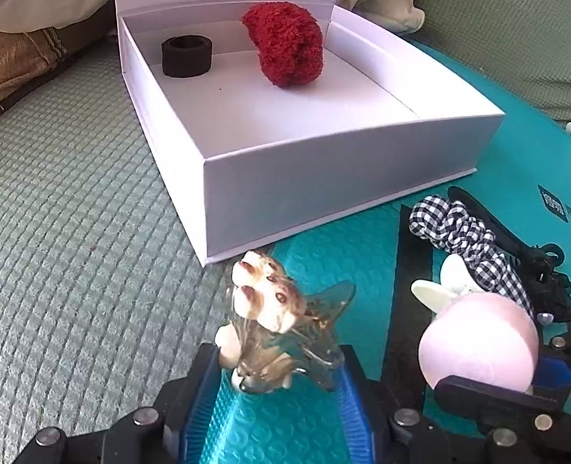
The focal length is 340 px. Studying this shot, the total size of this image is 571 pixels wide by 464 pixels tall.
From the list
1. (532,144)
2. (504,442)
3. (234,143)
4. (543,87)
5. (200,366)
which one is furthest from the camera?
(543,87)

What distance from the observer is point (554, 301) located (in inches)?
6.36

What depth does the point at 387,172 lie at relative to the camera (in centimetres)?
17.9

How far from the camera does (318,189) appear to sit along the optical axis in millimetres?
157

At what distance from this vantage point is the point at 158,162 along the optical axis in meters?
0.186

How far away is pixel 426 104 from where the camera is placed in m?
0.266

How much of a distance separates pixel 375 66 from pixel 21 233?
0.324m

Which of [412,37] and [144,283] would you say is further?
[412,37]

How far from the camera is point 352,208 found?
18.9cm

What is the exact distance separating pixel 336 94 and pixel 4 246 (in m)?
0.271

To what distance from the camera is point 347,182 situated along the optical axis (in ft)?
0.548

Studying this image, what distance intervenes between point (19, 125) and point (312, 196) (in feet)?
0.795

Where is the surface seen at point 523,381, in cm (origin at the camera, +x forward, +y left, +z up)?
(9.6, -9.1, -5.4)

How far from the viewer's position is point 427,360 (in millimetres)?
125

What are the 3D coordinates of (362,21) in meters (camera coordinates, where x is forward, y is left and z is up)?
(0.291, -0.078, 0.215)

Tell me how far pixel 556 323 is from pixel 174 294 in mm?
248

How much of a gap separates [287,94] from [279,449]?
0.806 ft

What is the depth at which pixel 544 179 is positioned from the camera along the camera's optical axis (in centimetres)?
29.6

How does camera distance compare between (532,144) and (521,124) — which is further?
(521,124)

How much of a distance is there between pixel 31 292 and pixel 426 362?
18.6 cm

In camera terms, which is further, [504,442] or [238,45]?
[238,45]

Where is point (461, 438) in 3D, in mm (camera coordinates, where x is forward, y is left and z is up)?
(68, -47, -53)

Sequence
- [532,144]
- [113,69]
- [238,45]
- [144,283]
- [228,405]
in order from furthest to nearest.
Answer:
[532,144]
[238,45]
[113,69]
[144,283]
[228,405]
